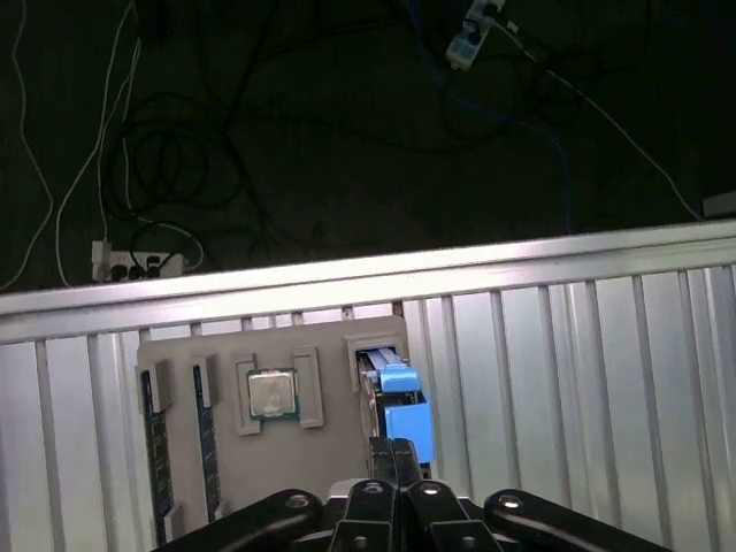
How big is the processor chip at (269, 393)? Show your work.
Actual span ≈ 3.4 cm
Edges: (250, 395), (296, 392)
Apparent span = √((296 − 250)² + (395 − 392)²) = 46 px
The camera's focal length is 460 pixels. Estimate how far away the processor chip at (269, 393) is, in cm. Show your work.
Depth = focal length × actual span / apparent span = 460 × 3.4 / 46 = 34.0 cm
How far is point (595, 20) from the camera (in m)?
1.23
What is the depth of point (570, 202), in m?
1.23
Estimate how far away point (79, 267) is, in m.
1.18
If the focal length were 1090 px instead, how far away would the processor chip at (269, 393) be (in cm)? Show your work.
Depth = focal length × actual span / apparent span = 1090 × 3.4 / 46 = 80.6 cm
